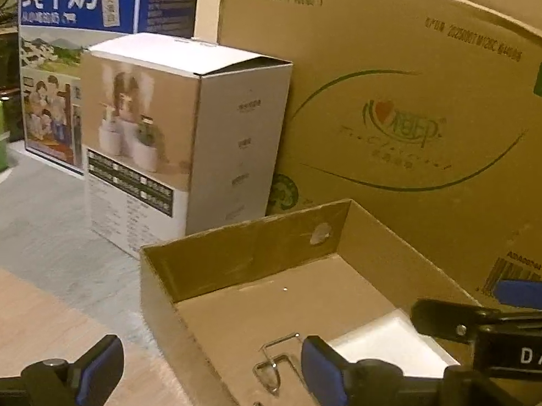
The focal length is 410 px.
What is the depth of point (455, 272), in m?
0.348
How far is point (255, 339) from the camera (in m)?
0.306
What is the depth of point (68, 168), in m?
0.499
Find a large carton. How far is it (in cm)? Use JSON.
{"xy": [183, 119], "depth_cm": 26.8}
